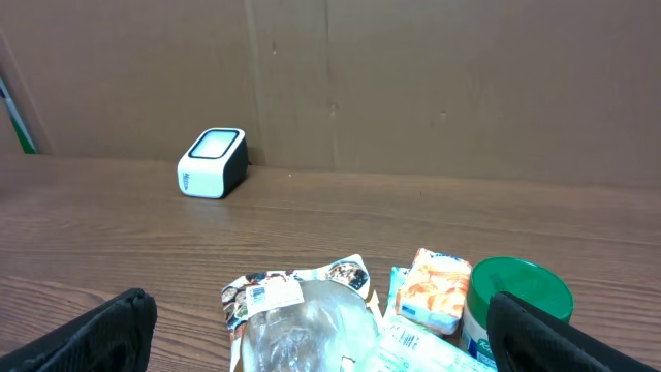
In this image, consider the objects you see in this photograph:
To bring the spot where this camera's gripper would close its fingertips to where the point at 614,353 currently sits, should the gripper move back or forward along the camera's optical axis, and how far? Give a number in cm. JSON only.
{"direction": "back", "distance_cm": 3.4}

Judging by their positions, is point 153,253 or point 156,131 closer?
point 153,253

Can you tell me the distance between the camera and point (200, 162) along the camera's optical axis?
566mm

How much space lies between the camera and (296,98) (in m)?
0.632

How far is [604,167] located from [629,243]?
0.183 metres

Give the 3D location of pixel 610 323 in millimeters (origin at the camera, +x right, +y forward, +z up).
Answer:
(259, 304, -128)

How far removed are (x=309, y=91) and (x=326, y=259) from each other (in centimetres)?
33.8

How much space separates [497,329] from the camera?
89 mm

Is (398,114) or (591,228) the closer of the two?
(591,228)

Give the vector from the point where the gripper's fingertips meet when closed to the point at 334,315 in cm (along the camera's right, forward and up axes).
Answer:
(0.6, 19.2, -7.8)

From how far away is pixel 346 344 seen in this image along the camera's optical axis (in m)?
0.264

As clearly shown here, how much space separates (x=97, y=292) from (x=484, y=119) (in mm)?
601

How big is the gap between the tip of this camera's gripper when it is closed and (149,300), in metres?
0.051

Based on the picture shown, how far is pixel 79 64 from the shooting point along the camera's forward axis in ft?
2.441

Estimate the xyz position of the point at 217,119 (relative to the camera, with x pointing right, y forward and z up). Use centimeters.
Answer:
(-23.0, 69.8, 13.6)

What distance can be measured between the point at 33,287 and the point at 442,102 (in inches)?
24.50

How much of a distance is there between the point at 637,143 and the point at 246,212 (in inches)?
24.27

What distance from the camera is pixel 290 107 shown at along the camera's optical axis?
64.3 cm

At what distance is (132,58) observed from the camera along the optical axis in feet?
2.282

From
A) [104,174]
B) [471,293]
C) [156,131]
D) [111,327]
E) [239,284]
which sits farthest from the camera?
[156,131]

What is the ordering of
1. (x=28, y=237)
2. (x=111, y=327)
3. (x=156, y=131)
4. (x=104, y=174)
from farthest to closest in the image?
(x=156, y=131) → (x=104, y=174) → (x=28, y=237) → (x=111, y=327)

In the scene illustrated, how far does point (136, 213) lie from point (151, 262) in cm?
15.7

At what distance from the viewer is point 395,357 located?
0.809 feet

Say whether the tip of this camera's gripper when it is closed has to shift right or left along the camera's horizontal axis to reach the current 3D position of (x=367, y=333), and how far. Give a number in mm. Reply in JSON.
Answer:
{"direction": "right", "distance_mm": 33}

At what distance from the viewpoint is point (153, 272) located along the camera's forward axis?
403mm

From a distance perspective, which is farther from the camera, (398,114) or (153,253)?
(398,114)

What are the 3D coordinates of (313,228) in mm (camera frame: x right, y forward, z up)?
(-20, 473, -63)
